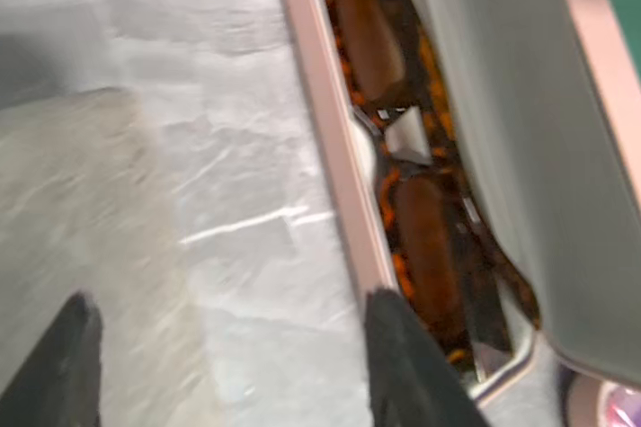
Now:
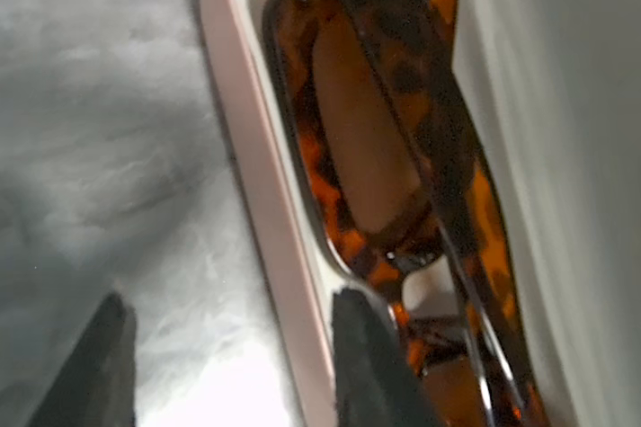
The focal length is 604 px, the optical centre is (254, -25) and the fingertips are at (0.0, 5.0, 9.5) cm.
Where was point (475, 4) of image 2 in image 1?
out of view
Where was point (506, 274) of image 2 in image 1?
[447, 121]
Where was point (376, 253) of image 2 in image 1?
[372, 110]
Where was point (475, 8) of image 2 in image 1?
out of view
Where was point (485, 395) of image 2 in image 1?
[440, 195]
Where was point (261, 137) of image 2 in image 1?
[313, 28]
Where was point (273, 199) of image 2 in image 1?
[320, 64]
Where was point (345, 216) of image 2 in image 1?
[354, 84]
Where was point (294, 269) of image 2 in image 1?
[333, 107]
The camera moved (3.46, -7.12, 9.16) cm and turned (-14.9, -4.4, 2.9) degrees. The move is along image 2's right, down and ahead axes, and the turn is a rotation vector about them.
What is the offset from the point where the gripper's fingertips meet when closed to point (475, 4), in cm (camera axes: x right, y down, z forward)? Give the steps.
Same point in image 1: out of view, so can't triangulate
Depth ≈ 12.9 cm
Right of the camera = (x − centre x) × depth / focal length = (475 − 254) × 12.9 / 604 = 4.7 cm
Down from the camera = (y − centre y) × depth / focal length = (4 − (-25)) × 12.9 / 604 = 0.6 cm
Offset = (right, down, depth) − fingertips = (4.7, 0.6, 12.9) − (0.0, 5.0, 9.5) = (4.7, -4.4, 3.4) cm
Between the fingers? no
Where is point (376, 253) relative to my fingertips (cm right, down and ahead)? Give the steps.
Same point in image 1: (372, 110)
Lens distortion: small
Corrected for the turn = (372, 110) rotated by (14.9, 4.4, -2.9) degrees = (421, -56)
Shift in y = -56 − 253 = -309 px
Pixels from centre = -56 − (-25) = -31 px
Depth = (focal length × move down − pixels from centre × move ahead) / shift = (604 × (-7.12) − (-31) × 9.16) / (-309) = (-4300.48 − (-283.96)) / (-309) = -4016.52 / (-309) = 13.0 cm
Right of the camera ≈ 2.6 cm
Down from the camera ≈ 5.6 cm
Offset = (right, down, depth) − fingertips = (2.6, 5.6, 13.0) − (0.0, 5.0, 9.5) = (2.6, 0.6, 3.5) cm
Between the fingers? no
